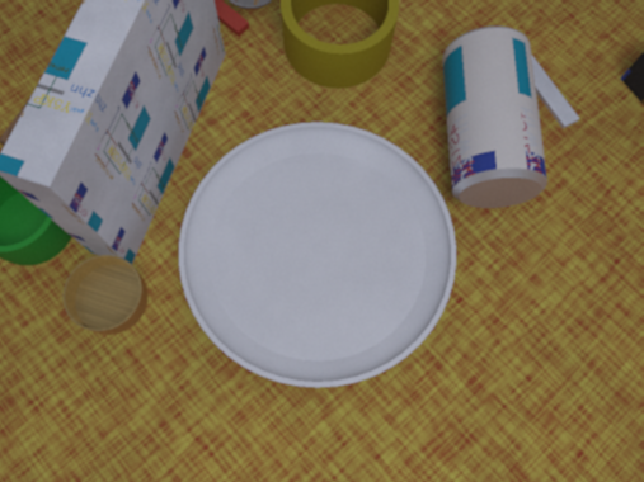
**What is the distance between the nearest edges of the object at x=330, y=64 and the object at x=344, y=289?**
About 4 cm.

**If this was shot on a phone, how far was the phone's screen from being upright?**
About 72 degrees.

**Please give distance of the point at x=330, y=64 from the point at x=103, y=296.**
About 24 cm.

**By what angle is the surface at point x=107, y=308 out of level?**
About 0 degrees.

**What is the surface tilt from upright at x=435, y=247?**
About 60 degrees.

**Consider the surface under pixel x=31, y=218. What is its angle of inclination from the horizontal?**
About 0 degrees.

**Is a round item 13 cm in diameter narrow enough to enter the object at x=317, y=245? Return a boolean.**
True

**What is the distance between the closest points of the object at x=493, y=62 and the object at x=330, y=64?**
About 4 cm.

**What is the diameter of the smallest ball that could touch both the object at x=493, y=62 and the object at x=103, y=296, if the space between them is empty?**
About 23 cm.

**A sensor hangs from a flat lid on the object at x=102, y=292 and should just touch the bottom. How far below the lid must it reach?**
About 2 cm.

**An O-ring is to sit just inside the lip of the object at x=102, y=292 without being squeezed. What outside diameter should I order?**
About 5 cm.

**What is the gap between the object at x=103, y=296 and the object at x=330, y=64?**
About 21 cm.

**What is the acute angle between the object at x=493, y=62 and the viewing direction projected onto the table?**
About 3 degrees.

